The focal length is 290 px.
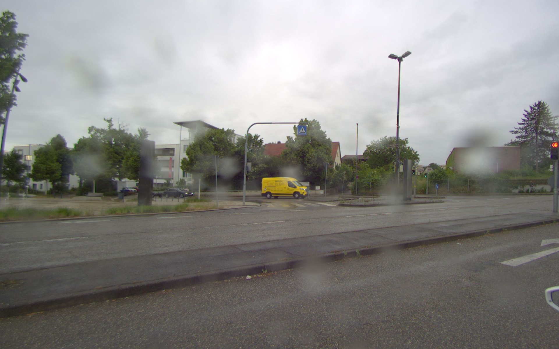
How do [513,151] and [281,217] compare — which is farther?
[513,151]

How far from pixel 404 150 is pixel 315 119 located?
45228mm

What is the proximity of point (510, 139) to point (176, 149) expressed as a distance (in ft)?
295

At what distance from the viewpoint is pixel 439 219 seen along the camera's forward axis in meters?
9.48

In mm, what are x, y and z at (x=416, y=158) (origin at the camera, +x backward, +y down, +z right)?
(-79329, -4938, 37377)

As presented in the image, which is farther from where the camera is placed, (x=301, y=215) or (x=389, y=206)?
(x=389, y=206)

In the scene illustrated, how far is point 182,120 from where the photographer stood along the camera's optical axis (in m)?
68.5

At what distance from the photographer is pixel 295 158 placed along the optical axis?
42.4 m

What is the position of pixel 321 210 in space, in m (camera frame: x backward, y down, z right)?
(-13.78, 1.56, 1.91)

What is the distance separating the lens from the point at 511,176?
38.4m

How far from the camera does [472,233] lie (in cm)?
783

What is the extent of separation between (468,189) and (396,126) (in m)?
24.8

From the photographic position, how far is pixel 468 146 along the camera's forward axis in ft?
233

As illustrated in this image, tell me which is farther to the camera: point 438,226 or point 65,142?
point 65,142

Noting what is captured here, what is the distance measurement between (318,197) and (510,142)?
7756cm

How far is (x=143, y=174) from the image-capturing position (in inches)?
875

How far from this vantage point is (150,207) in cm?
1304

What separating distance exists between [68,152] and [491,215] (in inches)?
3116

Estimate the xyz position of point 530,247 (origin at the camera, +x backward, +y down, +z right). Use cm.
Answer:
(-635, 152, 552)

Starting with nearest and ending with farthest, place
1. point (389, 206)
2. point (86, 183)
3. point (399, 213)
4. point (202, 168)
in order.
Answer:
point (399, 213) < point (389, 206) < point (202, 168) < point (86, 183)

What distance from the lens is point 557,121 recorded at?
71120 millimetres

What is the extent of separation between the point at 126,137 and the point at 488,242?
63.7 m

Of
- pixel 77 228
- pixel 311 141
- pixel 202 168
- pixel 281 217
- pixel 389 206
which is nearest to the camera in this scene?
pixel 77 228
